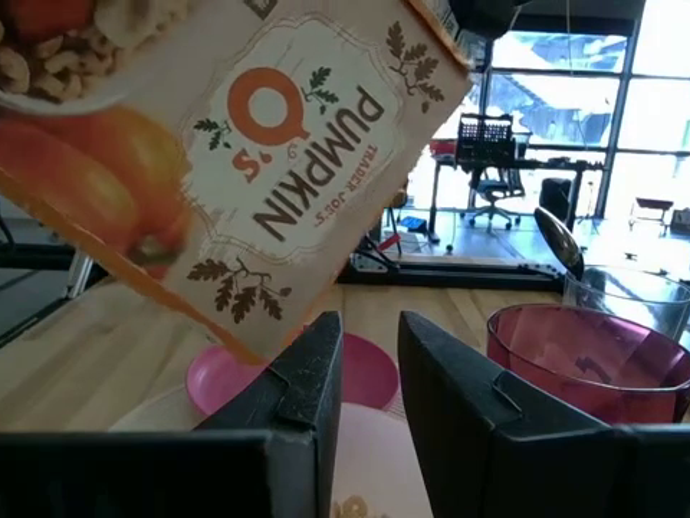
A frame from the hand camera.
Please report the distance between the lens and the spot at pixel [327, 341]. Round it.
Around 9 cm.
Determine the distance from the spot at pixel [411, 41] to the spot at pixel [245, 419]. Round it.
I get 23 cm.
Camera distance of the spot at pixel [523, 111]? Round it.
Roughly 457 cm from the viewpoint.
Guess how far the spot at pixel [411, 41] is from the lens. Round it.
The camera is 24 cm from the spot at pixel [411, 41].
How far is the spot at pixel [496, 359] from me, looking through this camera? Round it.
23 cm, roughly.
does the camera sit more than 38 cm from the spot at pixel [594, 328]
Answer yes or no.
no
